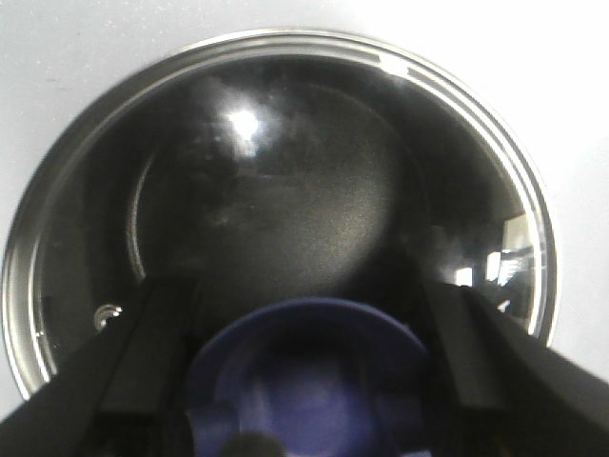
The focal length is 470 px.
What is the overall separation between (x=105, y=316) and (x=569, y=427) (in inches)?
7.32

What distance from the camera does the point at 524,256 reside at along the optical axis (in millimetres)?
217

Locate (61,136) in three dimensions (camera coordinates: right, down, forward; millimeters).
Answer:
(-100, -30, 194)

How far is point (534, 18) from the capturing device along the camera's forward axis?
209 millimetres

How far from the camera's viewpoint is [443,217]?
0.222 metres

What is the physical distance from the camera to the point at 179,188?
212 mm

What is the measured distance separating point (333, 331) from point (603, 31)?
0.199m

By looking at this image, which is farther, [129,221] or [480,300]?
[129,221]

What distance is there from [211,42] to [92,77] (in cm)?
5.2

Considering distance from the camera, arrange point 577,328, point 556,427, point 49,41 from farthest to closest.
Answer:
point 577,328
point 49,41
point 556,427

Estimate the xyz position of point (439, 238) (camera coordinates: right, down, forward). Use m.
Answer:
(0.064, 0.014, 0.224)

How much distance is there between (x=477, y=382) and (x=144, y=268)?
0.172 m

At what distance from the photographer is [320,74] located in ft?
0.664

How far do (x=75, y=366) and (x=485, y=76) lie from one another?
0.198 metres

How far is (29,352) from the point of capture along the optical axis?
179 mm

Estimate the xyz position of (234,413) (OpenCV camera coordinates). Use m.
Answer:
(-0.015, 0.044, 0.101)

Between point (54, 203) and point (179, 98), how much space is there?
2.59 inches

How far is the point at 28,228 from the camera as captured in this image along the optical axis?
18.6cm

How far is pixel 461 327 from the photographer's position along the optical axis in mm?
98

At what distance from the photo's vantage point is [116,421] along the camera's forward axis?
2.92 inches

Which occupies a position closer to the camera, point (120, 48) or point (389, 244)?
point (120, 48)

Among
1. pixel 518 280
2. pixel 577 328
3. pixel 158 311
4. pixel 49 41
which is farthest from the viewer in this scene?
pixel 577 328

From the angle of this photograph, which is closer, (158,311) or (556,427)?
(556,427)
